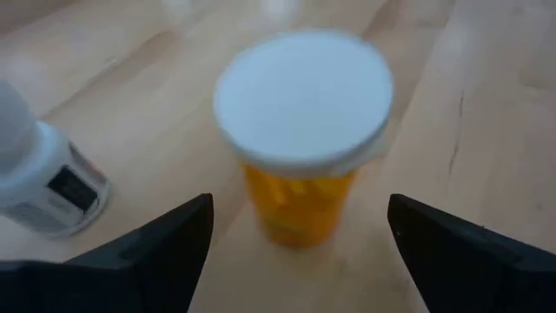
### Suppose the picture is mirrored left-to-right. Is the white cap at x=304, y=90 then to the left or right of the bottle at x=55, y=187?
Left

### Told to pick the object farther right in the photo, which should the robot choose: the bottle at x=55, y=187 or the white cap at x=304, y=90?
The white cap

